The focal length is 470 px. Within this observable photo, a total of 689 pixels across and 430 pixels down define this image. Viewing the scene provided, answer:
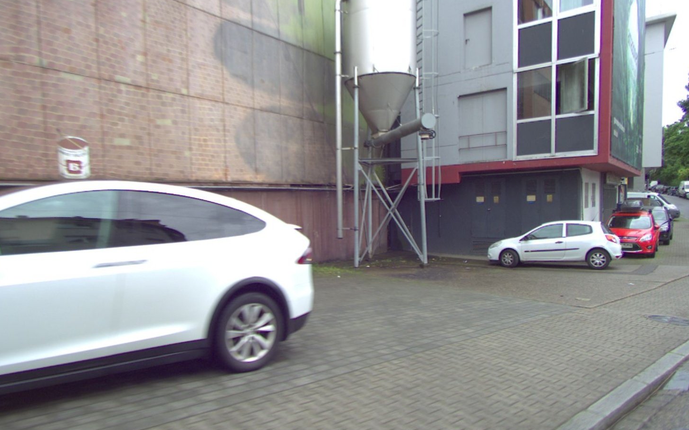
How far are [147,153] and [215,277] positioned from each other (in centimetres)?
859

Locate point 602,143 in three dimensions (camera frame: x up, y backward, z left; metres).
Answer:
(2.25, -16.58, -8.41)

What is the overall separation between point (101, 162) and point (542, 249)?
13.5 meters

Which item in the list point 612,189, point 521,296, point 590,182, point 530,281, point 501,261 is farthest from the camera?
point 612,189

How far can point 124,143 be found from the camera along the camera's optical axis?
429 inches

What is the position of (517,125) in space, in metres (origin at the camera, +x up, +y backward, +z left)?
(3.13, -18.07, -6.24)

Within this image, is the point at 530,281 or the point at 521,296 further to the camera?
the point at 530,281

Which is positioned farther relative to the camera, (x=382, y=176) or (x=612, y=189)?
(x=612, y=189)

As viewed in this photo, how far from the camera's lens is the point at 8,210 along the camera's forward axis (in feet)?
9.80

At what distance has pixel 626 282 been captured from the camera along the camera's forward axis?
12.1 metres

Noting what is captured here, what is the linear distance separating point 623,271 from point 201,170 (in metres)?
12.2

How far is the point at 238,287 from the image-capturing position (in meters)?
4.10

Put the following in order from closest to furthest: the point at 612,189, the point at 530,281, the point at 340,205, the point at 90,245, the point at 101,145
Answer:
1. the point at 90,245
2. the point at 101,145
3. the point at 530,281
4. the point at 340,205
5. the point at 612,189

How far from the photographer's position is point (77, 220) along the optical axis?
3.22 meters

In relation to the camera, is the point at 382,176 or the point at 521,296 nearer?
the point at 521,296

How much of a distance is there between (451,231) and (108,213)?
59.3 feet

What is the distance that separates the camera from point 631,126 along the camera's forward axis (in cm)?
2097

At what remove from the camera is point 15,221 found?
2.95 m

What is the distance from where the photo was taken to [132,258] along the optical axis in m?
3.53

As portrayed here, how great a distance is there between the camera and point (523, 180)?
18870 millimetres

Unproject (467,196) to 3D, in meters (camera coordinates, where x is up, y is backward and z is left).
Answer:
(0.72, -20.07, -5.01)

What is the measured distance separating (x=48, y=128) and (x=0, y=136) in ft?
3.16

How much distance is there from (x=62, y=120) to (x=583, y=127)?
15.7 m
